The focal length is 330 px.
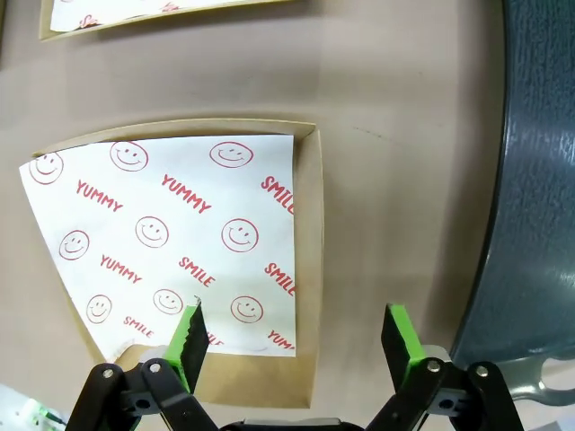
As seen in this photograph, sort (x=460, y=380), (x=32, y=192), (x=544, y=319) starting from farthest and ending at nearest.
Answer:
(x=544, y=319) → (x=32, y=192) → (x=460, y=380)

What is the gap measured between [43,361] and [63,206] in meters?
0.19

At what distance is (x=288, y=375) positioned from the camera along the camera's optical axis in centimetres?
17.3

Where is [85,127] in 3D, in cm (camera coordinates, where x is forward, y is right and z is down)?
(14.1, -10.5, -5.0)

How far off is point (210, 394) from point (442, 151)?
17.8cm

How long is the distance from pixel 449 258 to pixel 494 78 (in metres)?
0.09

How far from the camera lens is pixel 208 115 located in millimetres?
138

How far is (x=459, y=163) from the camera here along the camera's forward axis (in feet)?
0.45

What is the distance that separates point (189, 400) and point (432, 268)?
13.3cm

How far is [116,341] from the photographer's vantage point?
0.17m

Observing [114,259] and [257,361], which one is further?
[257,361]

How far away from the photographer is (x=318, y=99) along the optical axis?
0.436ft

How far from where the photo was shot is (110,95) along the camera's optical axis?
0.14 m

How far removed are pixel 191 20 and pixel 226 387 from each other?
0.19 metres

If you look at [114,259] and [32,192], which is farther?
[114,259]

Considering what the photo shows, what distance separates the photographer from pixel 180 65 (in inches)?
5.12

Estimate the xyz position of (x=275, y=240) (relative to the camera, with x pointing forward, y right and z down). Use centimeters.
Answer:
(15.7, -0.6, 0.8)

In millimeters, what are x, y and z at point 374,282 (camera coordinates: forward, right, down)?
(162, 44, 31)

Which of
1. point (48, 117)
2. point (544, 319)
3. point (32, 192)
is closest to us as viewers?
point (32, 192)

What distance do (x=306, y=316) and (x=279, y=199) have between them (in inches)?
2.66

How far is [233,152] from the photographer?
12.9cm

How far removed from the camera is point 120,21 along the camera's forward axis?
4.32 inches

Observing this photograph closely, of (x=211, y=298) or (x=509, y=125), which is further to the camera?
(x=211, y=298)
